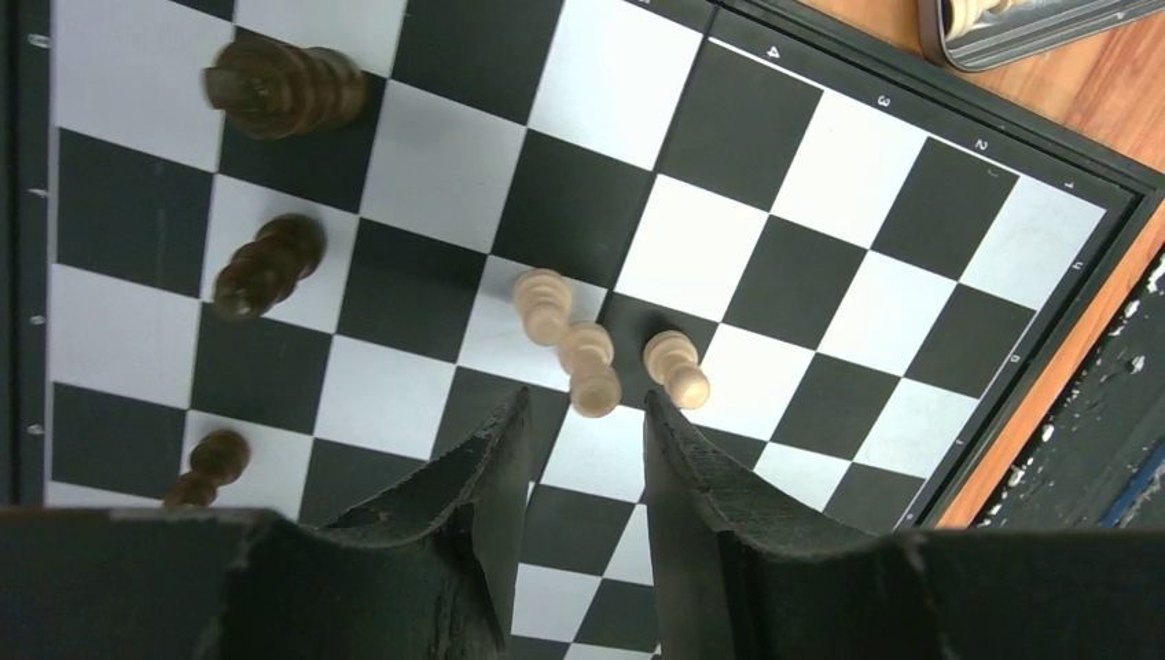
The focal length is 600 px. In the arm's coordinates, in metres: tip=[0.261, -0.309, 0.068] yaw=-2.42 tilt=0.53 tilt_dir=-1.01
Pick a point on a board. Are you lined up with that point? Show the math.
Board: at (636, 145)
Going straight down, the gripper lands at: (586, 398)
Offset right in the picture ≈ 0.015 m
Offset up in the picture ≈ 0.061 m
Picture right, in the arm's axes = (cos(yaw), sin(yaw)) = (cos(-2.42), sin(-2.42)) = (-0.751, -0.661)
Picture up, in the arm's axes = (-sin(yaw), cos(yaw)) = (0.661, -0.751)
Move = offset right × picture right + offset up × picture up = 0.015 × (-0.751, -0.661) + 0.061 × (0.661, -0.751) = (0.029, -0.056) m
New position = tip + move = (0.261, -0.309) + (0.029, -0.056) = (0.290, -0.365) m
Distance to move = √(0.029² + (-0.056)²) = 0.063 m
Lined up (within 0.02 m)? 0.063 ≥ 0.02, so no
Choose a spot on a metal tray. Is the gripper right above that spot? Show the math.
Metal tray: at (977, 48)
Going straight down, the gripper lands at: (586, 398)
Offset right in the picture ≈ 0.116 m
Offset up in the picture ≈ 0.088 m
Picture right, in the arm's axes = (cos(yaw), sin(yaw)) = (cos(-2.42), sin(-2.42)) = (-0.751, -0.661)
Picture up, in the arm's axes = (-sin(yaw), cos(yaw)) = (0.661, -0.751)
Move = offset right × picture right + offset up × picture up = 0.116 × (-0.751, -0.661) + 0.088 × (0.661, -0.751) = (-0.029, -0.143) m
New position = tip + move = (0.261, -0.309) + (-0.029, -0.143) = (0.232, -0.452) m
Distance to move = √((-0.029)² + (-0.143)²) = 0.146 m
Lined up (within 0.02 m)? 0.146 ≥ 0.02, so no
